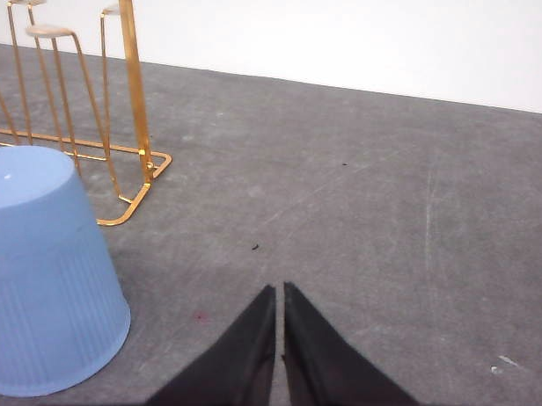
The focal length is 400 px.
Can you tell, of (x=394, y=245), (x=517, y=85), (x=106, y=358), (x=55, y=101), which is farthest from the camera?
(x=517, y=85)

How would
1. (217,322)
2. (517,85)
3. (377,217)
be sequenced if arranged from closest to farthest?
1. (217,322)
2. (377,217)
3. (517,85)

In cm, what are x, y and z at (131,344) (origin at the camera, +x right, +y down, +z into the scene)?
(-8.2, 8.4, 23.8)

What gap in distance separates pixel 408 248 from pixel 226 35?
0.508 m

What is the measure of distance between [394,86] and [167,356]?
59.1cm

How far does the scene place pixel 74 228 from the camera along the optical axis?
18.7 cm

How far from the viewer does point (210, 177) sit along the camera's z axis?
15.89 inches

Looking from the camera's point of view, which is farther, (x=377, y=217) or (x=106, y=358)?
(x=377, y=217)

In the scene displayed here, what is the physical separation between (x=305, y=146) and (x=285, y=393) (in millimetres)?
319

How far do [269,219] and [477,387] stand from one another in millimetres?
195

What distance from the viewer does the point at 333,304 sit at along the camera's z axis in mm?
274

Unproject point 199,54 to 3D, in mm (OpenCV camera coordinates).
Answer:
(-125, -261, 700)

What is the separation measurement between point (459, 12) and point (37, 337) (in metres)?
0.669

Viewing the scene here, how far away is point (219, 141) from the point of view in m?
0.477

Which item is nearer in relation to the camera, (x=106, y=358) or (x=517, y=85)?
(x=106, y=358)

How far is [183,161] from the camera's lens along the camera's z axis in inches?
16.84

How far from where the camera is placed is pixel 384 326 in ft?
0.858

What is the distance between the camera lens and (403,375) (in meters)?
0.233

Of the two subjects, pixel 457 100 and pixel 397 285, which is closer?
pixel 397 285

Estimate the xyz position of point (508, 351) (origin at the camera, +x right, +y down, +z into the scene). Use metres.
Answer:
(0.151, 0.095, 0.252)

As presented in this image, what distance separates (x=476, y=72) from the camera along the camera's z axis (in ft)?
2.097

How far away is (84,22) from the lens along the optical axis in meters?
0.707

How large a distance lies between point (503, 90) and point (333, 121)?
0.314m
